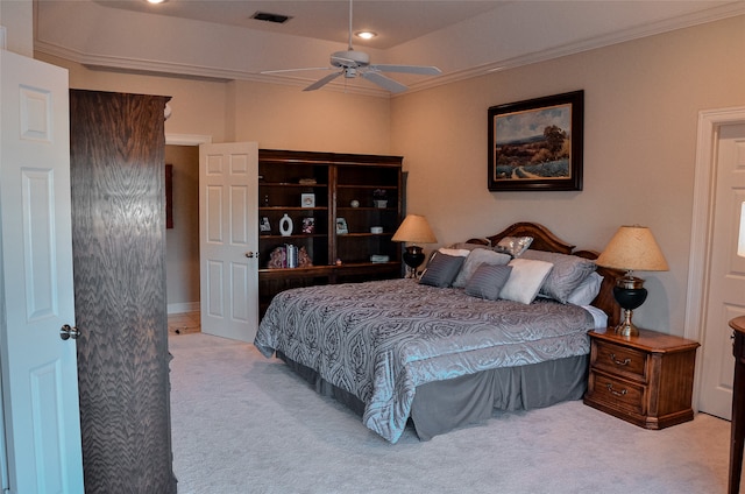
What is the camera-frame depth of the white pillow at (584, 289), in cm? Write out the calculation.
Edge pixels: (597, 272), (570, 303)
True span parallel to the image plane ~ 32.7 cm
Span in pixels = sqrt((597 - 570)**2 + (303 - 272)**2) = 41 px
Focal length ~ 580 px
Depth = focal length * true span / span in pixels = 580 * 32.7 / 41 = 462.6 cm
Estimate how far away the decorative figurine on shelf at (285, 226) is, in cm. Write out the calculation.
Edge pixels: (286, 213), (286, 236)
True span parallel to the image plane ~ 25.9 cm
Span in pixels = 236 - 213 = 23 px
Depth = focal length * true span / span in pixels = 580 * 25.9 / 23 = 653.1 cm
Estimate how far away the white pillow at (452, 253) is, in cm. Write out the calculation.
Edge pixels: (437, 250), (470, 252)
True span parallel to the image plane ~ 31.5 cm
Span in pixels = sqrt((470 - 437)**2 + (252 - 250)**2) = 33 px
Depth = focal length * true span / span in pixels = 580 * 31.5 / 33 = 553.6 cm
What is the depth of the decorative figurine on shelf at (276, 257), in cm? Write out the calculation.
Edge pixels: (277, 246), (277, 268)
True span parallel to the image plane ~ 24.3 cm
Span in pixels = 268 - 246 = 22 px
Depth = focal length * true span / span in pixels = 580 * 24.3 / 22 = 640.6 cm
